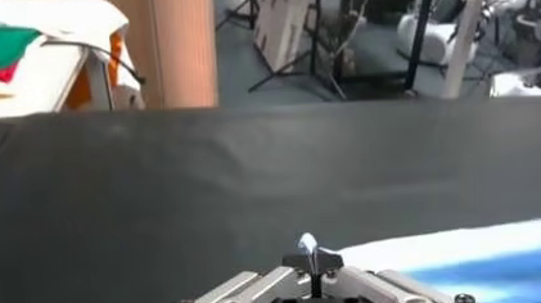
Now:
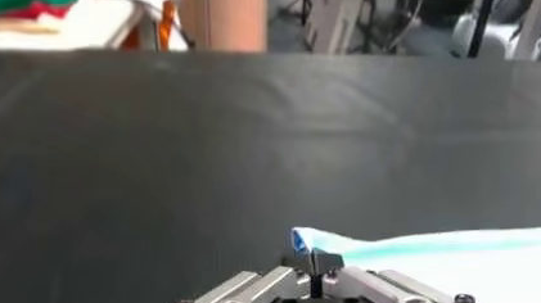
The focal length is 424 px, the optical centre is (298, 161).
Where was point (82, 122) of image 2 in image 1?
[47, 206]
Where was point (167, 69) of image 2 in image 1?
[122, 134]
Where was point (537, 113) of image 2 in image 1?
[455, 160]
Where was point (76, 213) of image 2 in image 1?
out of view
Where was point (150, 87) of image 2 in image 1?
[108, 159]
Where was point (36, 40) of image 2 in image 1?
out of view
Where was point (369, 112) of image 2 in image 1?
[310, 171]
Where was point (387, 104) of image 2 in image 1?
[326, 161]
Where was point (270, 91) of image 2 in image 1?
[220, 155]
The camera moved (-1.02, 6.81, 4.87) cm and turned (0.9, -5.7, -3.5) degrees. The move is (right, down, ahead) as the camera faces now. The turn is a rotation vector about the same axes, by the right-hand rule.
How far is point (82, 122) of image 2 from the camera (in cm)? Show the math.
In image 1: (47, 206)
Lens distortion: small
Without the rotation = (47, 206) rotated by (-0.9, 5.7, 3.5) degrees = (98, 197)
Parallax in y = 197 - 122 = 75 px
Pixels from centre = 197 - 161 = 36 px
Depth = (focal length · move down - pixels from centre · move ahead) / parallax = (424 · 6.81 - 36 · 4.87) / 75 = (2887.44 - 175.32) / 75 = 2712.12 / 75 = 36.2 cm
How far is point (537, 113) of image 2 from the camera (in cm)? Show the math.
In image 1: (455, 160)
Lens distortion: small
Without the rotation = (455, 160) rotated by (-0.9, 5.7, 3.5) degrees = (505, 178)
Parallax in y = 178 - 113 = 65 px
Pixels from centre = 178 - 161 = 17 px
Depth = (focal length · move down - pixels from centre · move ahead) / parallax = (424 · 6.81 - 17 · 4.87) / 65 = (2887.44 - 82.79) / 65 = 2804.65 / 65 = 43.1 cm
